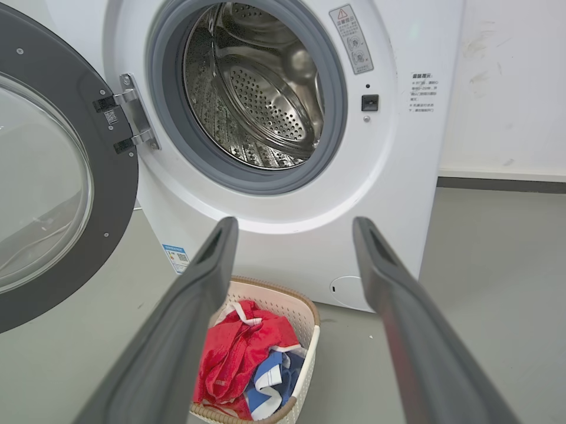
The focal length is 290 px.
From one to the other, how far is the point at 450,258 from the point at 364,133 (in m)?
0.532

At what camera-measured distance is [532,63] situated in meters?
0.735

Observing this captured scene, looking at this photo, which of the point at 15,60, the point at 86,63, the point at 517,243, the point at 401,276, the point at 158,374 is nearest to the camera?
the point at 158,374

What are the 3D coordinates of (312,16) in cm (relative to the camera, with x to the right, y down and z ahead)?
(3.5, -24.3, 35.6)

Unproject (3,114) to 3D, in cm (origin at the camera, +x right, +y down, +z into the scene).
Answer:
(-36.4, -12.7, 37.2)

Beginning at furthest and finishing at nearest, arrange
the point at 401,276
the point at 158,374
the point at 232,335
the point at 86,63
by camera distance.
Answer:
the point at 232,335 > the point at 86,63 > the point at 401,276 > the point at 158,374

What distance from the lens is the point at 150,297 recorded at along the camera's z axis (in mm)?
804

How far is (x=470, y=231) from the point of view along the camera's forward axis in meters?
0.831

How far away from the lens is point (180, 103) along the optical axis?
55.2 centimetres

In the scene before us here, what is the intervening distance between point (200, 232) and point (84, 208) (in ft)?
0.764

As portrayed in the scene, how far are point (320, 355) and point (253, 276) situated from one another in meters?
0.225

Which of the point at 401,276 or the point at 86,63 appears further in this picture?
the point at 86,63

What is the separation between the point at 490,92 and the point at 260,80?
657 millimetres

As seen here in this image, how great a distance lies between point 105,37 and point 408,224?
567mm

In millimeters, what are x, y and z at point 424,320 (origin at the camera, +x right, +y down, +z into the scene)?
(36, 27, 72)

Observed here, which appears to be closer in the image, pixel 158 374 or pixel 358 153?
pixel 158 374

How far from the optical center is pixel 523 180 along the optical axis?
912 mm

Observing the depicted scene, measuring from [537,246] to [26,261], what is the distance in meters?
1.108

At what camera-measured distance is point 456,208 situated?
923 millimetres

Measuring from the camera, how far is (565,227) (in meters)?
0.780

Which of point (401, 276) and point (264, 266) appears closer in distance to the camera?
point (401, 276)

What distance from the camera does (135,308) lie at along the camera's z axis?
30.79 inches

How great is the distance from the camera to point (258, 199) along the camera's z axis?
565 millimetres
